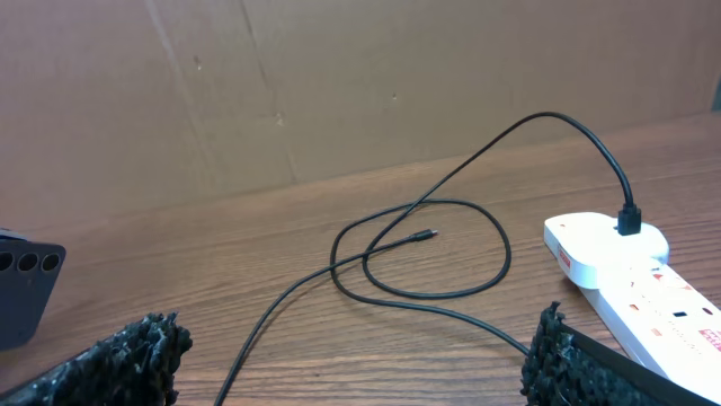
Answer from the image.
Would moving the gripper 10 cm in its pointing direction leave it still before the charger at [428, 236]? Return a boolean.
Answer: True
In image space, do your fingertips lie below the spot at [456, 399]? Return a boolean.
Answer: False.
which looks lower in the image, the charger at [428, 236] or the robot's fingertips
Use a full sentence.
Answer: The robot's fingertips are lower in the image.
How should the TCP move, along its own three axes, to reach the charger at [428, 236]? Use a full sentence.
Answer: Measured from the fingertips in the gripper's own frame, the charger at [428, 236] lies 8.0 cm right, 14.0 cm down and 29.6 cm forward.
